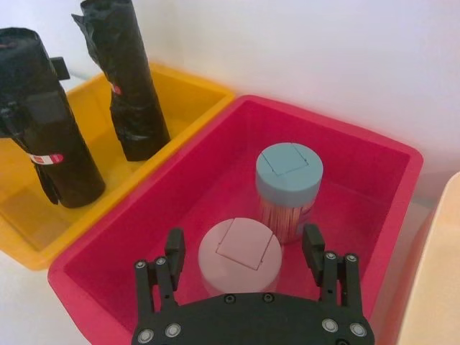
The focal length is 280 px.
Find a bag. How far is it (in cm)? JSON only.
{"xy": [42, 122], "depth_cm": 21.7}
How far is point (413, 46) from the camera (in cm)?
20.5
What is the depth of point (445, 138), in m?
0.233
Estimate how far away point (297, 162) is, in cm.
21.0
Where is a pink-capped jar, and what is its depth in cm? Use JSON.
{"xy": [238, 254], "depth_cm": 16.6}
